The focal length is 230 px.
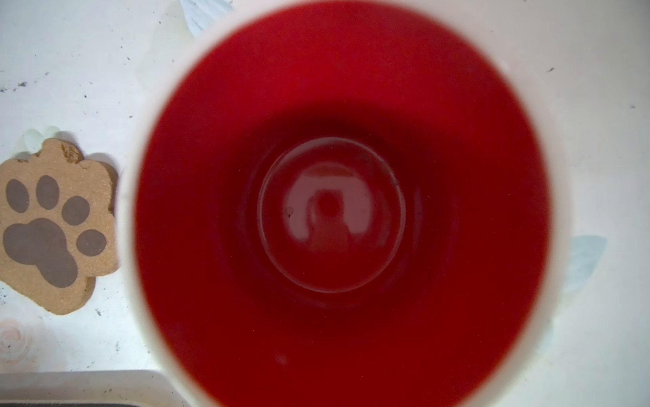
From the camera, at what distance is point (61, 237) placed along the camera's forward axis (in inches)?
6.96

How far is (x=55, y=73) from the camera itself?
0.177 meters

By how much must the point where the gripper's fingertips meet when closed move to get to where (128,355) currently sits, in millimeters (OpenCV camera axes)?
(-154, 56, 91)

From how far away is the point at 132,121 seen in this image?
0.175 m

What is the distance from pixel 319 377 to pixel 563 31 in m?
0.240

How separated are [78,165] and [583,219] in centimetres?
36.6

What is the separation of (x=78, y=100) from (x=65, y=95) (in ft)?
0.035

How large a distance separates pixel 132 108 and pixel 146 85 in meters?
0.020

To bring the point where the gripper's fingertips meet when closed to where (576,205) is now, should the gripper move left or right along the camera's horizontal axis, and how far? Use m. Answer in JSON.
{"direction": "right", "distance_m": 0.176}

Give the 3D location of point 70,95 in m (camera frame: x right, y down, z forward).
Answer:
(-0.193, -0.088, 0.177)

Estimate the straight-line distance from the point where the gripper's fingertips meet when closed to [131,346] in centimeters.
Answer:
18.2

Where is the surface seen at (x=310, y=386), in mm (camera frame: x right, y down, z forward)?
(-2, 48, 68)

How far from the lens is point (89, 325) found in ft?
0.611

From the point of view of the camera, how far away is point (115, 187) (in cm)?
17.4

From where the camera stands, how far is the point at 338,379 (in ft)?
0.234

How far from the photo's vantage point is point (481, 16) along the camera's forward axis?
153mm

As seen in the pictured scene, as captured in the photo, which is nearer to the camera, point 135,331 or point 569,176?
point 569,176

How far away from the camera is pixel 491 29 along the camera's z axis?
15.3 cm

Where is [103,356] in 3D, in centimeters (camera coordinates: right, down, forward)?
(-17.7, 10.8, 18.7)

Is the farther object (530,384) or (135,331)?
(135,331)

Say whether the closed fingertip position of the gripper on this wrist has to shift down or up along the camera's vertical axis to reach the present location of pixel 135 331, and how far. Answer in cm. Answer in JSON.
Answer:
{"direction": "down", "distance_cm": 3.7}

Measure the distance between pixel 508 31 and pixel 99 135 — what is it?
303 mm

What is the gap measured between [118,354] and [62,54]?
226 mm

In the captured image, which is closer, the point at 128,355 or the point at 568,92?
the point at 568,92

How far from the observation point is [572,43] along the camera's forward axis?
0.150 meters
